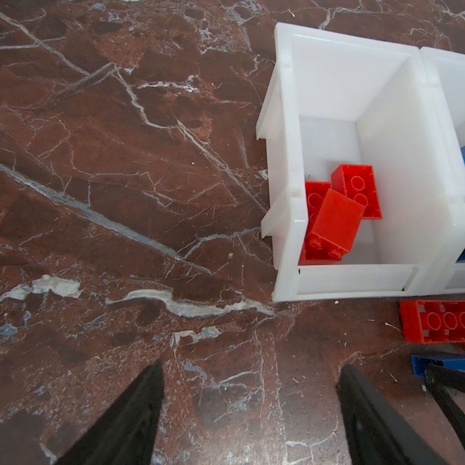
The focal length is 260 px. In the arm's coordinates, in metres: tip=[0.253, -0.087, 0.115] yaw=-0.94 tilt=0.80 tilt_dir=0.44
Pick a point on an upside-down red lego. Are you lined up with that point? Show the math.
Upside-down red lego: at (444, 322)
Going straight down, the gripper lands at: (218, 351)
Gap right in the image ≈ 0.180 m
Gap up in the image ≈ 0.019 m
Image right, in the arm's axes = (cos(yaw), sin(yaw)) = (cos(-0.94), sin(-0.94)) = (0.590, -0.808)
Image up, in the arm's axes = (-sin(yaw), cos(yaw)) = (0.808, 0.590)
Move = gap right · image right + gap up · image up = 0.180 · (0.590, -0.808) + 0.019 · (0.808, 0.590) = (0.122, -0.134) m
Target = tip + move = (0.253, -0.087) + (0.122, -0.134) = (0.375, -0.221) m
Length of the move = √(0.122² + (-0.134)²) = 0.181 m
Lined up (within 0.02 m)? 0.181 ≥ 0.02, so no
